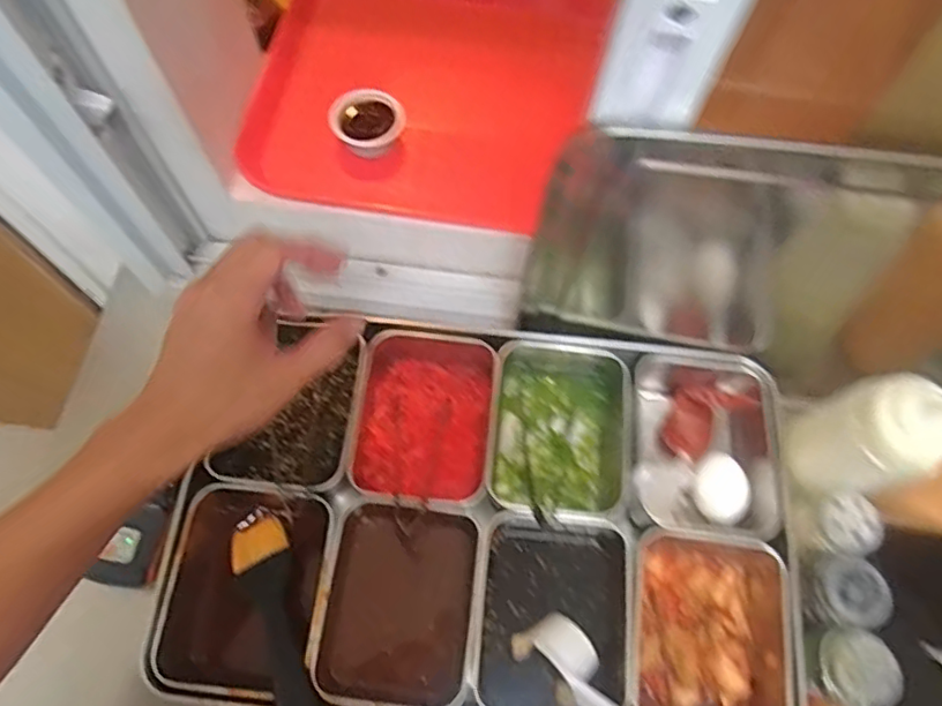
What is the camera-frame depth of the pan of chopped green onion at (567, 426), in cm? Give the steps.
Opposite edges: (558, 345), (558, 513)
Real size across the line of sight ≈ 13.6 cm
Size in the image = 513 − 345 = 168 px
Focal length ≈ 660 px
Distance from the camera = focal length × real size ÷ size in the image = 660 × 13.6 ÷ 168 = 53.4 cm
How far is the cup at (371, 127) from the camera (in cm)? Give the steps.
Opposite edges: (328, 121), (406, 121)
Real size across the line of sight ≈ 6.3 cm
Size in the image = 406 − 328 = 78 px
Distance from the camera = focal length × real size ÷ size in the image = 660 × 6.3 ÷ 78 = 53.3 cm
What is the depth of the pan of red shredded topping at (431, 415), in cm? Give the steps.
Opposite edges: (421, 332), (421, 502)
Real size across the line of sight ≈ 13.8 cm
Size in the image = 502 − 332 = 170 px
Distance from the camera = focal length × real size ÷ size in the image = 660 × 13.8 ÷ 170 = 53.6 cm
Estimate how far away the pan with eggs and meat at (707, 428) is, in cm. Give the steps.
Opposite edges: (700, 356), (700, 528)
Real size across the line of sight ≈ 13.9 cm
Size in the image = 528 − 356 = 172 px
Distance from the camera = focal length × real size ÷ size in the image = 660 × 13.9 ÷ 172 = 53.3 cm
